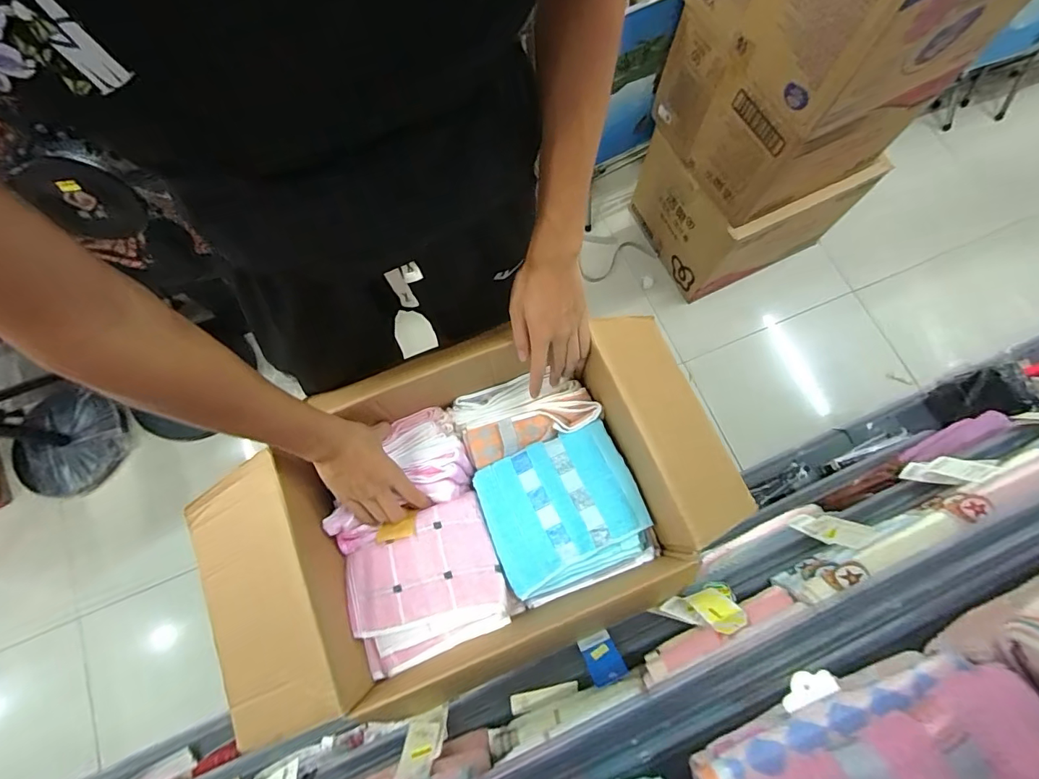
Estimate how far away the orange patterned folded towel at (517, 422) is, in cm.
66.0
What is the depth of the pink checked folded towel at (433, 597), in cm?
59.2
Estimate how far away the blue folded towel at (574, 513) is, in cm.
61.1
